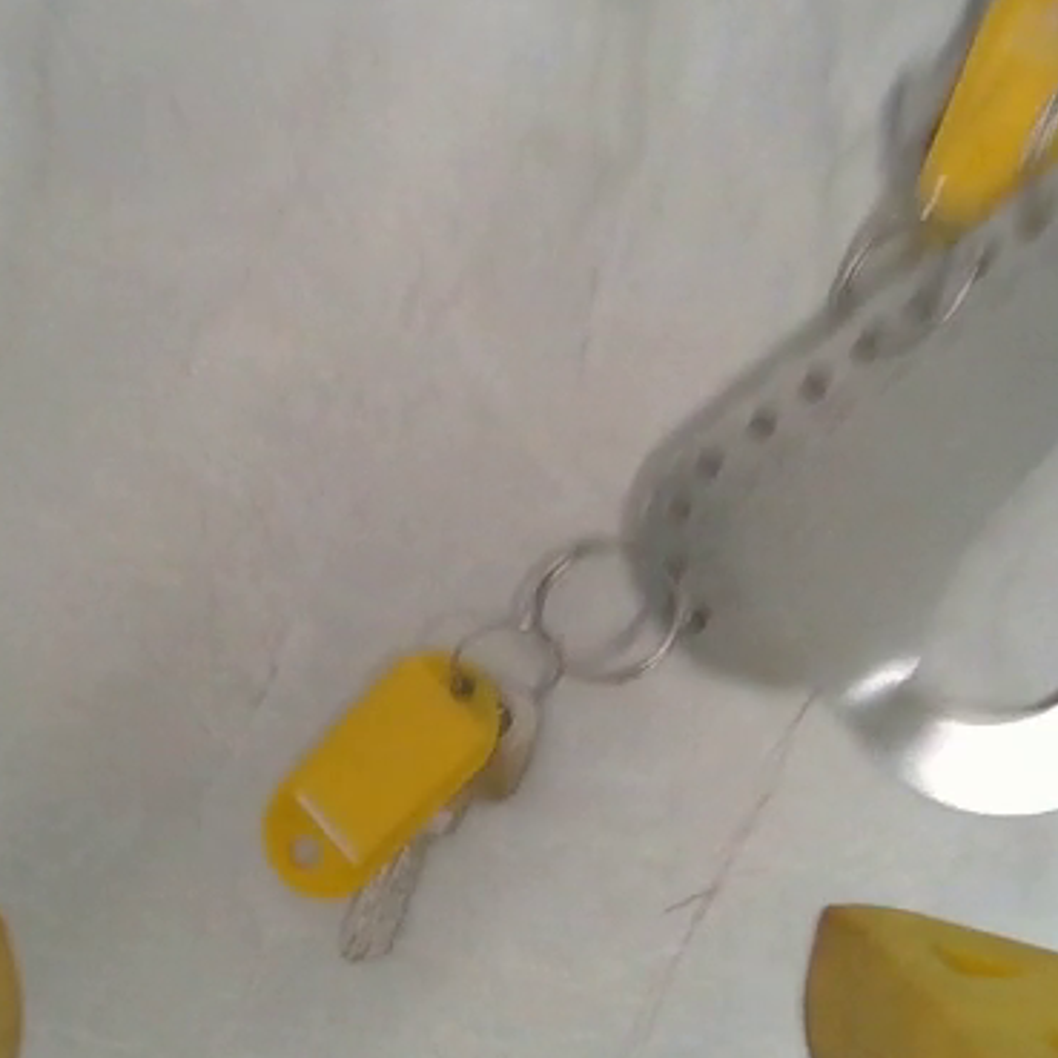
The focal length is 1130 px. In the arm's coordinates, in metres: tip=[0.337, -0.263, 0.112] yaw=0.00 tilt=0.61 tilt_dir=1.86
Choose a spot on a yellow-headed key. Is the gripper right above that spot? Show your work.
Yellow-headed key: pixel (420, 735)
Going straight down, the gripper lands at: (519, 829)
Error right in the picture ≈ -0.016 m
Error up in the picture ≈ 0.016 m
Picture right, in the arm's axes = (cos(yaw), sin(yaw)) = (cos(0.00), sin(0.00)) = (1.000, 0.000)
Picture up, in the arm's axes = (-sin(yaw), cos(yaw)) = (0.000, 1.000)
Move = error right × picture right + error up × picture up = -0.016 × (1.000, 0.000) + 0.016 × (0.000, 1.000) = (-0.016, 0.016) m
Goal = tip + move = (0.337, -0.263) + (-0.016, 0.016) = (0.321, -0.247) m
Length of the move = √((-0.016)² + 0.016²) = 0.023 m
Lined up (within 0.02 m)? 0.023 ≥ 0.02, so no
